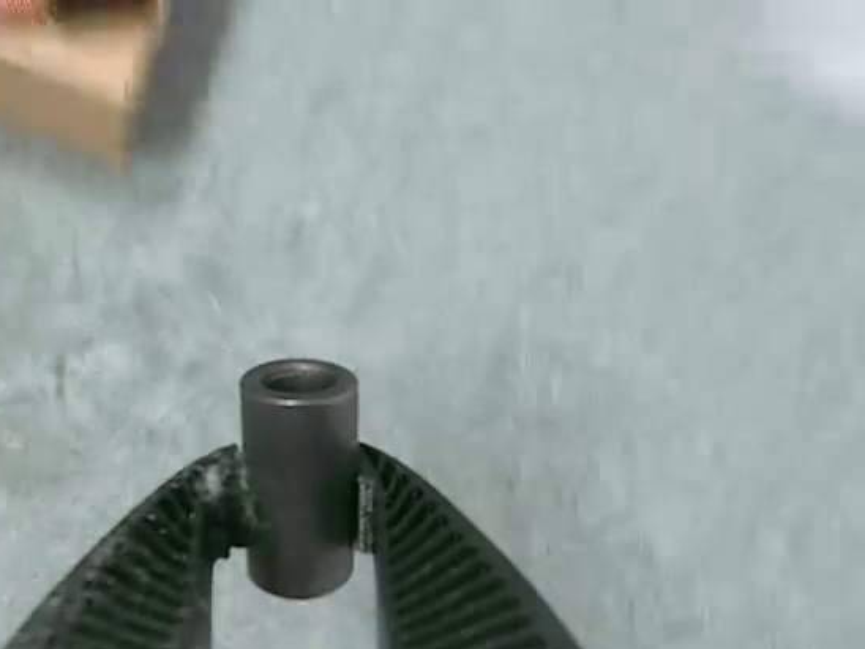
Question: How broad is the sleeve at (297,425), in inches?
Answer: 0.7 in

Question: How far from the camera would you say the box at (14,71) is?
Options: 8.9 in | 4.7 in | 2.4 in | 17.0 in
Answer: 8.9 in

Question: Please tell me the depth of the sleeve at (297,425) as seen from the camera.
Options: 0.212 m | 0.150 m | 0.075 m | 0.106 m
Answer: 0.106 m

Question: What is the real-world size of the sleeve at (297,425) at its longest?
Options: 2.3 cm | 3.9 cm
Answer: 3.9 cm

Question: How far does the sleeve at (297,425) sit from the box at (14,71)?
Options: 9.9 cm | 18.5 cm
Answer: 18.5 cm

